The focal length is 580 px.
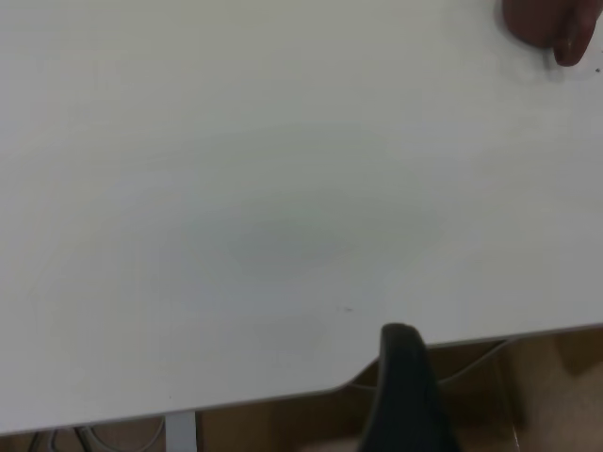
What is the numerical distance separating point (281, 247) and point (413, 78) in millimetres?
201

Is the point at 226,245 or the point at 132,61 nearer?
the point at 226,245

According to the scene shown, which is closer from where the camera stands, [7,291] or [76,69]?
[7,291]

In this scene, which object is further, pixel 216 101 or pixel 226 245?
pixel 216 101

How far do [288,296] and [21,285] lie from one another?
0.211 m

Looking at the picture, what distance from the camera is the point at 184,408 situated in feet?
1.386

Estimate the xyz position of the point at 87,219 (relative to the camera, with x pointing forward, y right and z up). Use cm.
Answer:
(47.9, -18.2, 1.1)

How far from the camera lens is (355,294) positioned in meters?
0.452

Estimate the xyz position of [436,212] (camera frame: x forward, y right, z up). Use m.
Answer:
(0.477, 0.106, 0.017)

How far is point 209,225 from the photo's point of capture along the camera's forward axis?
1.561ft

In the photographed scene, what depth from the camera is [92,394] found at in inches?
16.83

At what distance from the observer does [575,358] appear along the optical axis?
1225 millimetres

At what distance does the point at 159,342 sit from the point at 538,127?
36.4 centimetres

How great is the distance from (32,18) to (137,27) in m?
0.103

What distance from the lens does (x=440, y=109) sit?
0.514m

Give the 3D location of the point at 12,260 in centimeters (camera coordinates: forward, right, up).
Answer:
(46.7, -23.6, -2.2)

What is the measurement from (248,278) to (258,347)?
56 mm

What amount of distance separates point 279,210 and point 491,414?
90.3 centimetres

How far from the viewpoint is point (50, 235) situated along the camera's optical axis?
0.474 m

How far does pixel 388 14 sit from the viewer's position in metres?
0.553

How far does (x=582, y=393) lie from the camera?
1.198 meters
